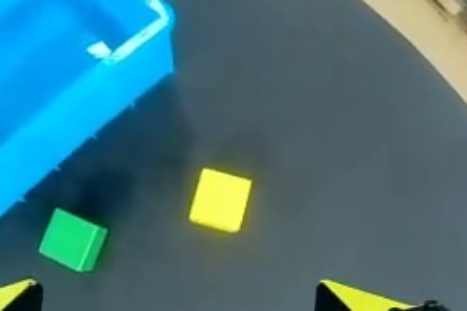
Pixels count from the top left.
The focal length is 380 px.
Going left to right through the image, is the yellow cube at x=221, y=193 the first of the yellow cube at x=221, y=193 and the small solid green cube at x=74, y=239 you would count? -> No
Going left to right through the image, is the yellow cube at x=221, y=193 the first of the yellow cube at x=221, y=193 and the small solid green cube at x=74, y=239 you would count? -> No
